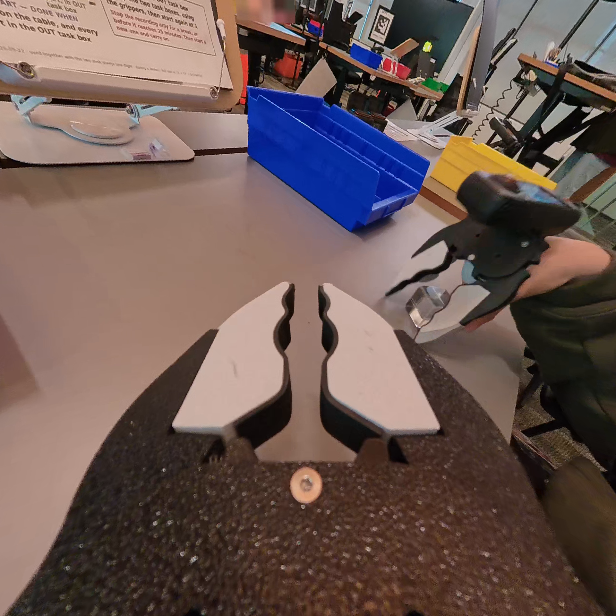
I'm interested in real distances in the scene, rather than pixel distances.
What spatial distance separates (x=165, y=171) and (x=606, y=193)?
661.7cm

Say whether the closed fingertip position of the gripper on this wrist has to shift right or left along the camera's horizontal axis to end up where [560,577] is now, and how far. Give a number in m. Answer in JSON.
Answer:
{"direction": "right", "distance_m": 0.041}

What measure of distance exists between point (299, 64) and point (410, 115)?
255.1 centimetres

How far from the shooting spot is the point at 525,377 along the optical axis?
4.337ft

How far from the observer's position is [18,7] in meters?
0.21

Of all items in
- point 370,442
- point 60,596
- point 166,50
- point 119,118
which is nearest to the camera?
point 60,596

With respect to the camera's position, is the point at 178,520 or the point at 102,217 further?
the point at 102,217

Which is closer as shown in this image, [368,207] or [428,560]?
[428,560]

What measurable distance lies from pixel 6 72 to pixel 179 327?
0.827 feet

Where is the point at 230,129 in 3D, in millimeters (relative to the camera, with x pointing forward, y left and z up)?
(555, 167, 383)

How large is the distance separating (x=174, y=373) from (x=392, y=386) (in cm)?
6.4

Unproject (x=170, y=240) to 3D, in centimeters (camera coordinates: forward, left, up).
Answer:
(29.4, 15.6, 7.6)

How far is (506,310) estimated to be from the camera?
0.42 m

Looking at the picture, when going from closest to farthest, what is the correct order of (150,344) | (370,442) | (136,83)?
(370,442) → (150,344) → (136,83)

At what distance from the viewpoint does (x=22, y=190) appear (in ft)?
0.90

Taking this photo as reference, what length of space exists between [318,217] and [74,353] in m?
0.36

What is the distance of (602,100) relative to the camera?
1841 millimetres

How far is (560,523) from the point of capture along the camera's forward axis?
0.673ft

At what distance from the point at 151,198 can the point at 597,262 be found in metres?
0.49

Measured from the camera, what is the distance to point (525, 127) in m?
2.11

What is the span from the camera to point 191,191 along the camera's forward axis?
368 millimetres

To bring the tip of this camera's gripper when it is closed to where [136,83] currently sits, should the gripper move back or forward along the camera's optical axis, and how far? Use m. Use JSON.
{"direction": "forward", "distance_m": 0.134}

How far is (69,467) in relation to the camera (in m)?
0.15

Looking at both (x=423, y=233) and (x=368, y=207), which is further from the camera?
(x=423, y=233)

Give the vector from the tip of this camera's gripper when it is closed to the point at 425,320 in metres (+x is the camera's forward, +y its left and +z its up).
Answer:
(0.176, -0.145, -0.026)

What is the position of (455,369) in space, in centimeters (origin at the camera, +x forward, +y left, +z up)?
(30.1, -17.1, -7.2)

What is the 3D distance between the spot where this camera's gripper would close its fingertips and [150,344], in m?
0.15
